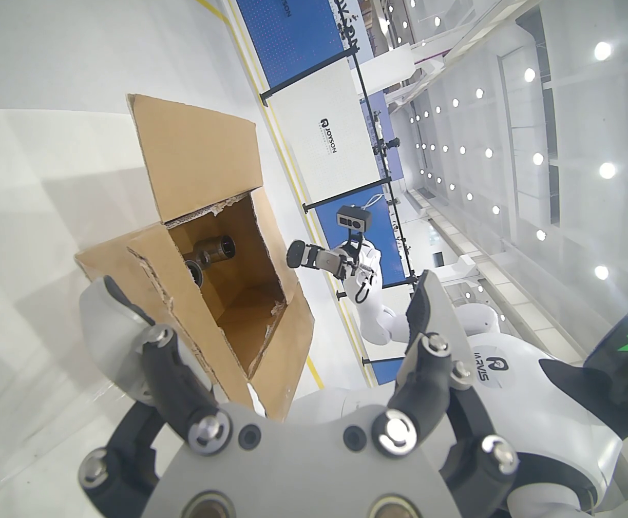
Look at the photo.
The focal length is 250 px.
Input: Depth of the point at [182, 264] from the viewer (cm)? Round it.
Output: Approx. 27 centimeters
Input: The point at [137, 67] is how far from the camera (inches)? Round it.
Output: Approx. 49 inches
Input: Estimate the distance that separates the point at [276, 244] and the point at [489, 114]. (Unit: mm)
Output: Approx. 6872 millimeters
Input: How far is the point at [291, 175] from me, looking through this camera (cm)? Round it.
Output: Approx. 317 centimeters
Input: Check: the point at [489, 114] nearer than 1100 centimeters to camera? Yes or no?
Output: Yes
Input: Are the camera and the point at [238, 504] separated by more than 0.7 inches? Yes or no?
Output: Yes
